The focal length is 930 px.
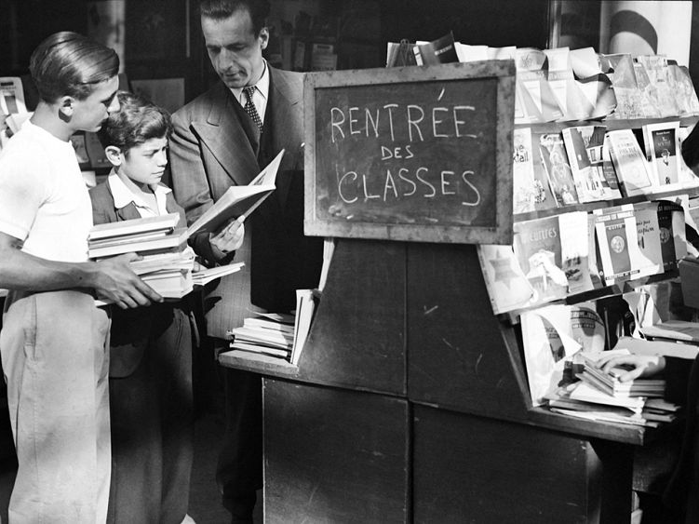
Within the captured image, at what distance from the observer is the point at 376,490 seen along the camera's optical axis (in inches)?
109

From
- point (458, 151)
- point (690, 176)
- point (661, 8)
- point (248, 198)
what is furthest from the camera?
point (661, 8)

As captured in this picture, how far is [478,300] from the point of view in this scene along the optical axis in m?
2.53

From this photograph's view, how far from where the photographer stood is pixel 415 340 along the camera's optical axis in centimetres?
266

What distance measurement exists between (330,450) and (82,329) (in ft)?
2.81

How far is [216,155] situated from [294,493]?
1315 mm

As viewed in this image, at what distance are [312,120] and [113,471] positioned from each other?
148 cm

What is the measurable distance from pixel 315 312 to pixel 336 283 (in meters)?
0.14

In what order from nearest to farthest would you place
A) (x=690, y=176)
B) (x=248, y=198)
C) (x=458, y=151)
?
1. (x=458, y=151)
2. (x=248, y=198)
3. (x=690, y=176)

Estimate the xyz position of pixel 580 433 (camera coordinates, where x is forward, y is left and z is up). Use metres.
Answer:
(2.40, -0.59, -0.44)

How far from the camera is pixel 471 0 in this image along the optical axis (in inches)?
204

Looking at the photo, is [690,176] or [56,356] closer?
[56,356]

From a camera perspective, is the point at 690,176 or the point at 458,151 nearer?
the point at 458,151

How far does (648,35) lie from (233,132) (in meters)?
2.61

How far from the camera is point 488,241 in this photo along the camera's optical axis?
8.11 feet

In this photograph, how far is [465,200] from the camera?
2508 millimetres

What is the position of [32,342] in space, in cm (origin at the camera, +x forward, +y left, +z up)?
(279, 97, -25)

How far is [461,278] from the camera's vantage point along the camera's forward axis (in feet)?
8.42

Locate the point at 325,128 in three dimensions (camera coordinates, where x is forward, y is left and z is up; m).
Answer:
(2.75, 0.07, 0.40)

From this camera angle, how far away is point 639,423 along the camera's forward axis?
2.35 m

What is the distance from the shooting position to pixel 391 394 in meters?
2.72

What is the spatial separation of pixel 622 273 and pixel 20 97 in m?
3.44

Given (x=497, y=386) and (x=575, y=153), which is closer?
(x=497, y=386)
